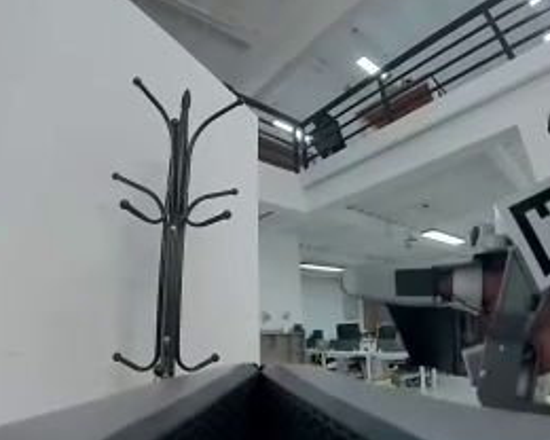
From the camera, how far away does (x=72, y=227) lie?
2.663 feet

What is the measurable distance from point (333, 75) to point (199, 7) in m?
2.86

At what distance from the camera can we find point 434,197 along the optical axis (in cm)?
371.0

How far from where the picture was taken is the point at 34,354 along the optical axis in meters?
0.67

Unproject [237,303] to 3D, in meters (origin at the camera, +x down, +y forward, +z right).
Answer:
(0.290, 1.082, -0.125)

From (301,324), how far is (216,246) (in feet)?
12.38

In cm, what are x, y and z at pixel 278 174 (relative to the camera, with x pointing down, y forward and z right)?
(-49.3, 343.1, 3.8)

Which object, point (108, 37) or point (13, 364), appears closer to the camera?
point (13, 364)

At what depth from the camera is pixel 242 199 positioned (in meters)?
1.22

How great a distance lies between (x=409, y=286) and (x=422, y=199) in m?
3.96

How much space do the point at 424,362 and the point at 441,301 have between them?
0.285 ft

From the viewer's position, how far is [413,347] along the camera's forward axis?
26.6 cm

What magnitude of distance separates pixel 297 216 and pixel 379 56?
399.3 cm

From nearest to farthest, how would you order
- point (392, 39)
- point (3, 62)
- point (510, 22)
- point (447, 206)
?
point (3, 62)
point (510, 22)
point (447, 206)
point (392, 39)

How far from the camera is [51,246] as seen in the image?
2.497 feet

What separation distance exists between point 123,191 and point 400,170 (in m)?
2.48

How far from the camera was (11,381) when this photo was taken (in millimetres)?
608

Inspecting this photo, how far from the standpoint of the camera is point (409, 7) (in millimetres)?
4525

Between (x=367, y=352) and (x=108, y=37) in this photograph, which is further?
(x=367, y=352)

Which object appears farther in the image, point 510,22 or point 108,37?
point 510,22

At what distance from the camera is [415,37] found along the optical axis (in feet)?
16.63

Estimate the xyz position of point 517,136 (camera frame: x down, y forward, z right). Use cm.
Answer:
(-62.7, 215.6, 192.0)

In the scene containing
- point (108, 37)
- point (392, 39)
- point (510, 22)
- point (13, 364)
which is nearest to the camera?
point (13, 364)
